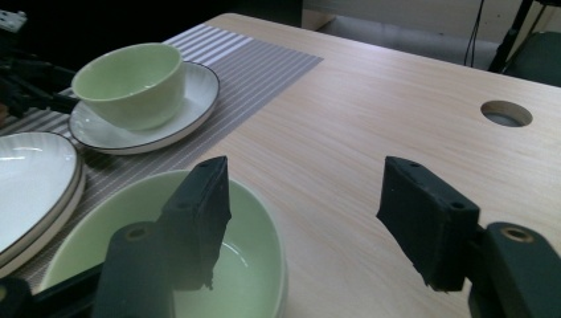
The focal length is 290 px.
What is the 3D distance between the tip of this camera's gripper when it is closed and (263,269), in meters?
0.092

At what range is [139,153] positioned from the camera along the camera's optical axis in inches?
12.98

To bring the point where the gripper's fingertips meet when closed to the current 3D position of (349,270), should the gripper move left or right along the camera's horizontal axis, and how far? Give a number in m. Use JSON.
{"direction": "right", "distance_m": 0.045}

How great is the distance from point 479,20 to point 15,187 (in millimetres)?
1562

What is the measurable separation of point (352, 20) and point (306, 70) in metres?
1.964

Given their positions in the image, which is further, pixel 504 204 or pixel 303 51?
pixel 303 51

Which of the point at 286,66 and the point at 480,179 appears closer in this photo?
the point at 480,179

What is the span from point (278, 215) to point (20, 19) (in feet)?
1.293

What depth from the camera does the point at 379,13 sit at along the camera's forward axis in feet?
4.808

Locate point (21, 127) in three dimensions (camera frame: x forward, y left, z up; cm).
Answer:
(38.8, 35.0, 4.2)

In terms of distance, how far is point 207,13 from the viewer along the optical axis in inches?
59.91

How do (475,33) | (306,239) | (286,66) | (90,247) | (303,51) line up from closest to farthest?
(90,247) → (306,239) → (286,66) → (303,51) → (475,33)

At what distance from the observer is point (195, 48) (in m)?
0.512

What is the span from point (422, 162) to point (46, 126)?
47.0 centimetres

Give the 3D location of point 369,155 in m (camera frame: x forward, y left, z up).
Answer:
(0.298, -0.094, 0.003)

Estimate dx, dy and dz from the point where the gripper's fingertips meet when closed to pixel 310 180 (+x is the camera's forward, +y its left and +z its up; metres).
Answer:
(0.169, -0.021, -0.013)

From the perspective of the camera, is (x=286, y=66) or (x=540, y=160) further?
(x=286, y=66)

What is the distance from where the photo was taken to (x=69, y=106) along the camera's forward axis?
372 mm

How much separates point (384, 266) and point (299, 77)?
28.4cm

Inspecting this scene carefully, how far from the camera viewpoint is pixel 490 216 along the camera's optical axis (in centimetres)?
23.8

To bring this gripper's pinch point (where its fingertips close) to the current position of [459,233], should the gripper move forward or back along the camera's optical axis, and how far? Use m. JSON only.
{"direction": "back", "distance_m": 0.042}

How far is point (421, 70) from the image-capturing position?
399 millimetres

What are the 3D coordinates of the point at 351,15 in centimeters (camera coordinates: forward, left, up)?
(156.3, -39.4, 78.6)

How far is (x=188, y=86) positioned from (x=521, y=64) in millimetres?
890

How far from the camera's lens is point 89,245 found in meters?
0.163

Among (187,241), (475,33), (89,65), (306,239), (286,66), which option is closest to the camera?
(187,241)

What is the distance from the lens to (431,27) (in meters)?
1.346
